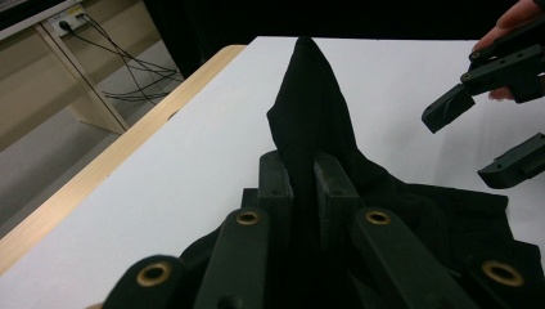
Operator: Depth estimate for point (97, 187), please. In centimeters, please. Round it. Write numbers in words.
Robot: Thirty-eight centimetres
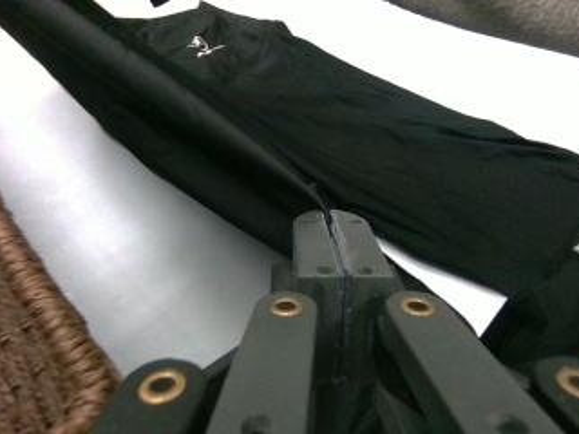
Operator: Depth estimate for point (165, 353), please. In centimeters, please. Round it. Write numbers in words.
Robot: Twenty-one centimetres
